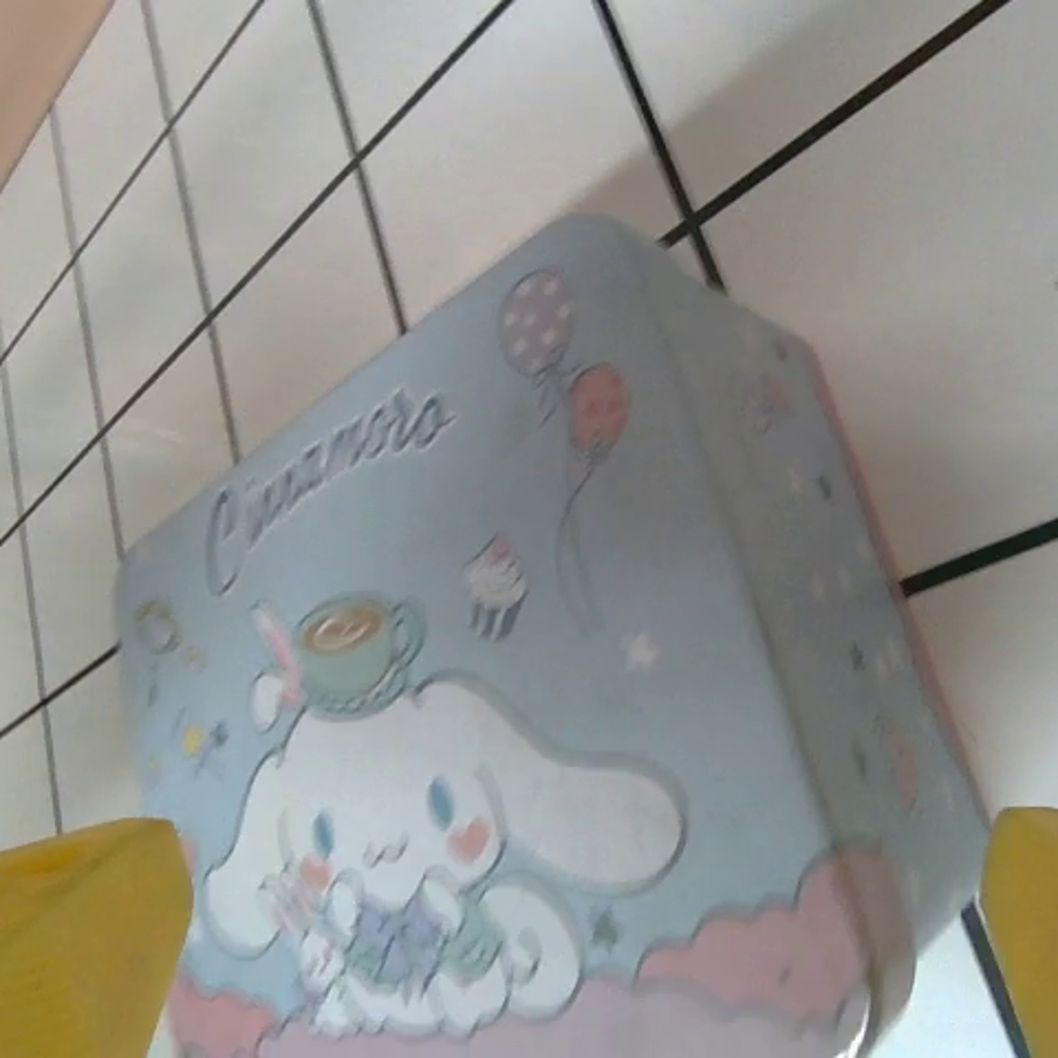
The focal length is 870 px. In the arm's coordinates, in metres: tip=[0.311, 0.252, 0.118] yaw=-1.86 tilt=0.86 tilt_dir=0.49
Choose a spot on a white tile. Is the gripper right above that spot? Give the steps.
White tile: at (1001, 397)
Where the gripper would land: (726, 811)
Gap right in the image ≈ 0.020 m
Gap up in the image ≈ 0.067 m
Image right, in the arm's axes = (cos(yaw), sin(yaw)) = (cos(-1.86), sin(-1.86)) = (-0.285, -0.958)
Image up, in the arm's axes = (-sin(yaw), cos(yaw)) = (0.958, -0.285)
Move = gap right × image right + gap up × image up = 0.020 × (-0.285, -0.958) + 0.067 × (0.958, -0.285) = (0.058, -0.038) m
Goal = tip + move = (0.311, 0.252) + (0.058, -0.038) = (0.369, 0.214) m
Distance to move = √(0.058² + (-0.038)²) = 0.069 m
Lined up (within 0.02 m)? 0.069 ≥ 0.02, so no
